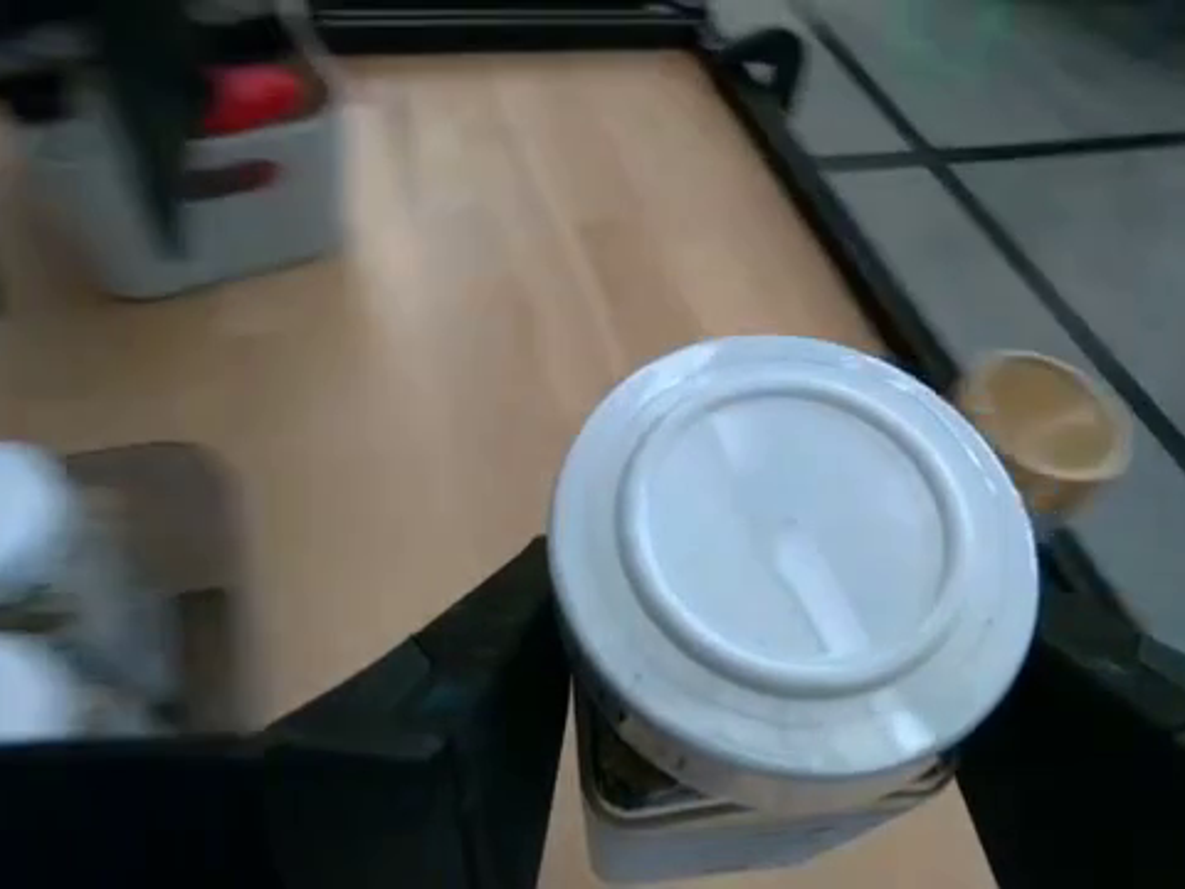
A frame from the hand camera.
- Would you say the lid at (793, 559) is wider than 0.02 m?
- Yes
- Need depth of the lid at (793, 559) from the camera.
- 0.069 m
